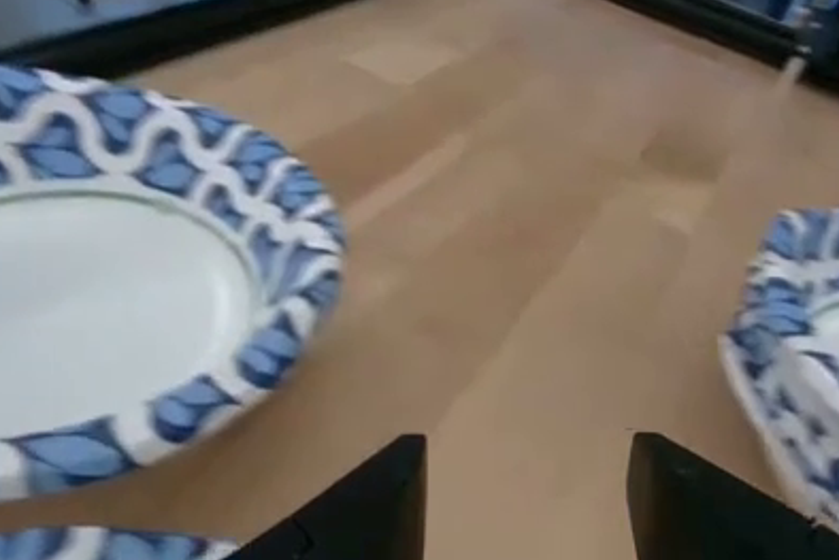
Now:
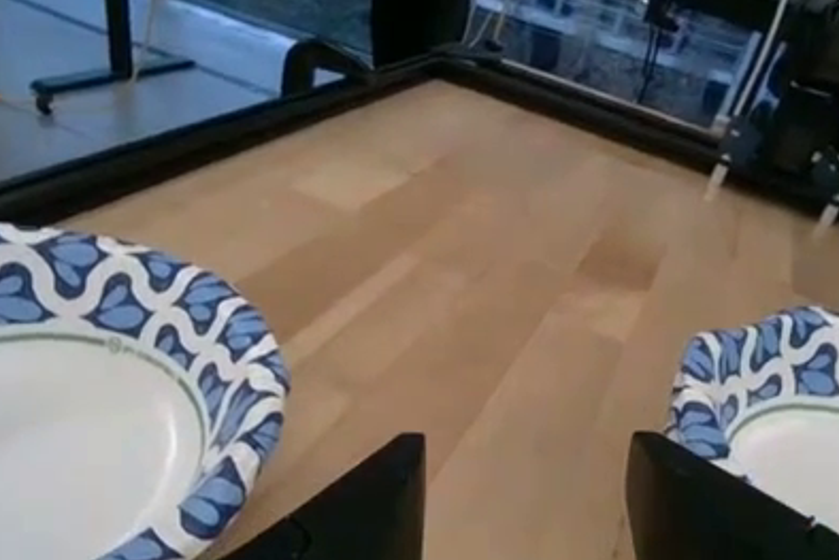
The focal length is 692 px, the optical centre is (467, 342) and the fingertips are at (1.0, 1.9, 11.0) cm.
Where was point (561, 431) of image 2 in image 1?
[621, 317]
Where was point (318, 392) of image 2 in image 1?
[370, 263]
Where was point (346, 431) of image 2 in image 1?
[398, 303]
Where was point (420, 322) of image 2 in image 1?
[475, 202]
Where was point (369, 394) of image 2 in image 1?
[421, 269]
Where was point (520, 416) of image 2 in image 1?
[579, 300]
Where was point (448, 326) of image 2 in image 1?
[504, 207]
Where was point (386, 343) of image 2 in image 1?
[439, 221]
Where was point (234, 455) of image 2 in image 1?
[290, 309]
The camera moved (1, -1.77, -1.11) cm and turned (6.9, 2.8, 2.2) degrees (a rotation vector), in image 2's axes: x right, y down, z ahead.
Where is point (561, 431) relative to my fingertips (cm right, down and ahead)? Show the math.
In image 1: (621, 317)
Lens distortion: small
Corrected for the turn = (621, 317) rotated by (-6.9, -2.8, -2.2) degrees = (587, 395)
Disparity in y = 395 - 431 = -36 px
Pixels from centre = 395 - 342 = 53 px
Depth = (focal length * move down - pixels from centre * move ahead) / disparity = (692 * (-1.77) - 53 * (-1.11)) / (-36) = (-1224.84 - (-58.83)) / (-36) = -1166.01 / (-36) = 32.4 cm
Right of the camera = (x - centre x) * depth / focal length = (561 - 467) * 32.4 / 692 = 4.4 cm
Down from the camera = (y - centre y) * depth / focal length = (431 - 342) * 32.4 / 692 = 4.2 cm
From the fingertips = (right, down, depth) - fingertips = (4.4, 4.2, 32.4) - (1.0, 1.9, 11.0) = (3.4, 2.3, 21.4) cm
Between the fingers? no
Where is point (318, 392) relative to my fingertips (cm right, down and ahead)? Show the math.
In image 1: (370, 263)
Lens distortion: small
Corrected for the turn = (370, 263) rotated by (-6.9, -2.8, -2.2) degrees = (335, 351)
Disparity in y = 351 - 392 = -41 px
Pixels from centre = 351 - 342 = 9 px
Depth = (focal length * move down - pixels from centre * move ahead) / disparity = (692 * (-1.77) - 9 * (-1.11)) / (-41) = (-1224.84 - (-9.99)) / (-41) = -1214.85 / (-41) = 29.6 cm
Right of the camera = (x - centre x) * depth / focal length = (318 - 467) * 29.6 / 692 = -6.4 cm
Down from the camera = (y - centre y) * depth / focal length = (392 - 342) * 29.6 / 692 = 2.1 cm
From the fingertips = (right, down, depth) - fingertips = (-6.4, 2.1, 29.6) - (1.0, 1.9, 11.0) = (-7.4, 0.2, 18.6) cm
Between the fingers? no
